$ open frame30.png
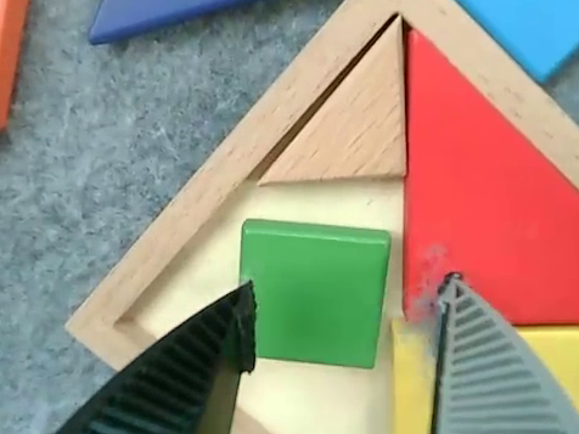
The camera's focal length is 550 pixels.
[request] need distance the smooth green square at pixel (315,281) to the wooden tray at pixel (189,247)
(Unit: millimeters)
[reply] Approximately 32 millimetres.
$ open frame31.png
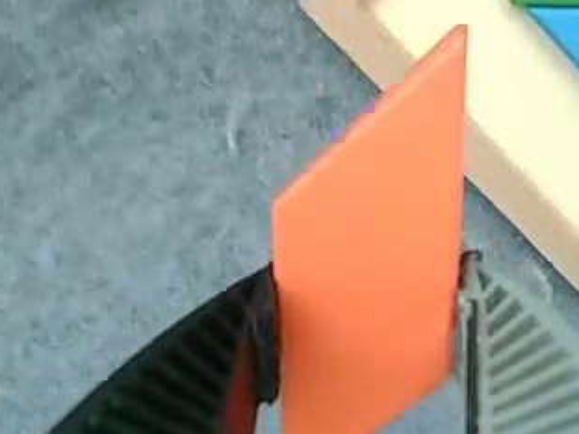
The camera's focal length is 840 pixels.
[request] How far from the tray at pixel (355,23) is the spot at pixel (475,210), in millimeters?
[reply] Approximately 62 millimetres.
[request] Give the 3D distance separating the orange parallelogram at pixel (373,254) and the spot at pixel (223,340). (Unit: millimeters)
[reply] Approximately 27 millimetres.
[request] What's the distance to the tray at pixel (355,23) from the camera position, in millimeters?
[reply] Approximately 194 millimetres.
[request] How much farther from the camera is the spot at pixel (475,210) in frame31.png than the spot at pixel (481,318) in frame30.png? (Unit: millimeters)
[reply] 112 millimetres.
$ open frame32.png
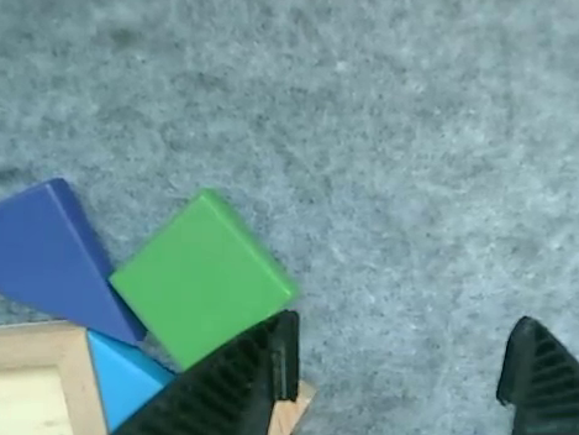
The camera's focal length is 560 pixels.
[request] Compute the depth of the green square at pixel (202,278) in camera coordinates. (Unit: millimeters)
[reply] Approximately 140 millimetres.
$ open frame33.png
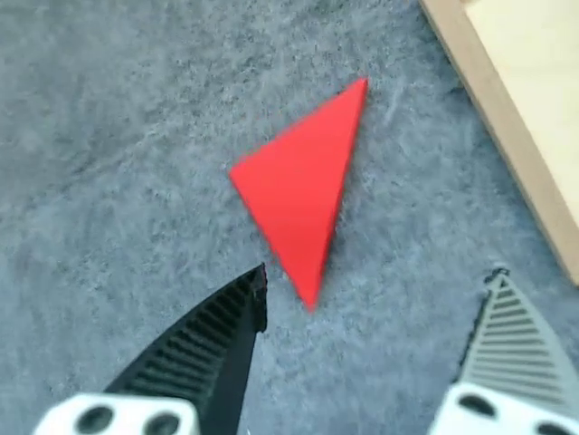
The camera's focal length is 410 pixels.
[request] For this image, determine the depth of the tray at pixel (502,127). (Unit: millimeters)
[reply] Approximately 144 millimetres.
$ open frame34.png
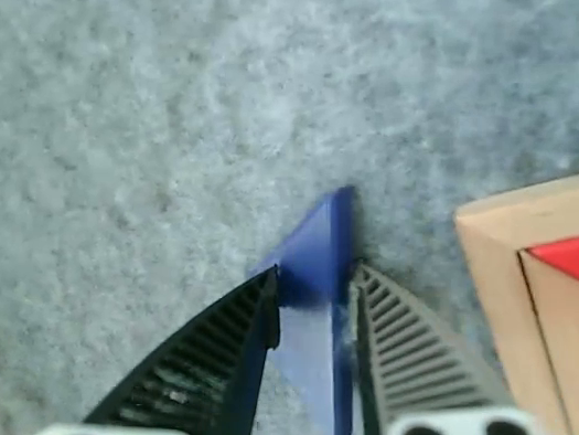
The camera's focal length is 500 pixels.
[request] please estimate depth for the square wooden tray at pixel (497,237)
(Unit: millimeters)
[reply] Approximately 68 millimetres.
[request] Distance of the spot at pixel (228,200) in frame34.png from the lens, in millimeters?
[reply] Approximately 82 millimetres.
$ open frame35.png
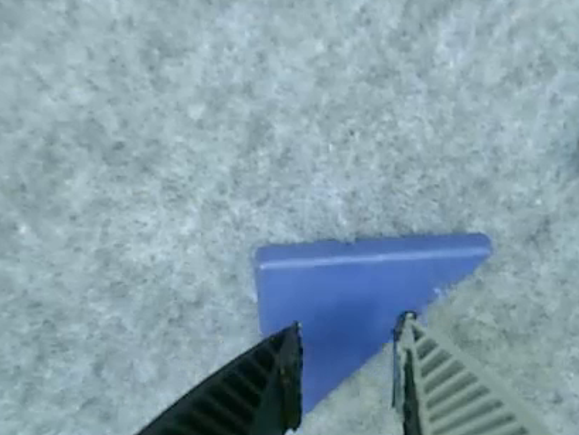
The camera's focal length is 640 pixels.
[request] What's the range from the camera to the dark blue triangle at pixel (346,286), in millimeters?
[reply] Approximately 127 millimetres.
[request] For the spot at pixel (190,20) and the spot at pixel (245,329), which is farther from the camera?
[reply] The spot at pixel (245,329).
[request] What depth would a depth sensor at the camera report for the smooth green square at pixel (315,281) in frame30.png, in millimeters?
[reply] Approximately 131 millimetres.
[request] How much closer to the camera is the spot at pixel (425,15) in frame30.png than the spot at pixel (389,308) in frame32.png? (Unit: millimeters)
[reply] 30 millimetres.
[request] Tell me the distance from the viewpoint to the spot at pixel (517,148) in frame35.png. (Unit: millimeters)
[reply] Approximately 123 millimetres.
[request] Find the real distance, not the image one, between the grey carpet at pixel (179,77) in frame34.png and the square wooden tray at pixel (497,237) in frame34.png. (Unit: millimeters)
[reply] Approximately 52 millimetres.
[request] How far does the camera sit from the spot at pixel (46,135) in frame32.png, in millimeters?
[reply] Approximately 150 millimetres.
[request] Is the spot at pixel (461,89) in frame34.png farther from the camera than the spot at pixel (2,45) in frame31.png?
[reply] No.
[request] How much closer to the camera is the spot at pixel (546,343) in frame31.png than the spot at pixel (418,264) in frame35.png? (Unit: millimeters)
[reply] 20 millimetres.
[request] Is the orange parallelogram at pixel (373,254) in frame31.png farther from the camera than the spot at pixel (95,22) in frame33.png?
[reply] No.
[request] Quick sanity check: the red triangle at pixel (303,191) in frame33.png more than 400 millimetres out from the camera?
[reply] No.
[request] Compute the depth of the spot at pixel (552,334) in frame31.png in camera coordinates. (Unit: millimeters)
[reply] Approximately 108 millimetres.
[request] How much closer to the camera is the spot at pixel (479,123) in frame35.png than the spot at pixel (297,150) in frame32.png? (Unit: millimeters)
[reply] 21 millimetres.
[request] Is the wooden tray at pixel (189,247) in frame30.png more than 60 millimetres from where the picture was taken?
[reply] Yes.
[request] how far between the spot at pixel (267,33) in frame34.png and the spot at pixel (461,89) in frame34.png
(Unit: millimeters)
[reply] Approximately 28 millimetres.
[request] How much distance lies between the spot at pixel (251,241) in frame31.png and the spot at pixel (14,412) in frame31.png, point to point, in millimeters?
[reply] Approximately 95 millimetres.
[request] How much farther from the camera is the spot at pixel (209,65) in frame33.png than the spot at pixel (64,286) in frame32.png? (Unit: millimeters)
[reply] 26 millimetres.
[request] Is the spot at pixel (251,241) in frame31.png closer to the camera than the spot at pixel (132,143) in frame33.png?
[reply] No.
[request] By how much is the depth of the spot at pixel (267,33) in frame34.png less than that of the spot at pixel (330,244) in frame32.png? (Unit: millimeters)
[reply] 75 millimetres.
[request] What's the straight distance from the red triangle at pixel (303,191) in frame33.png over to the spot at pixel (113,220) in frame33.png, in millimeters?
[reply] Approximately 99 millimetres.
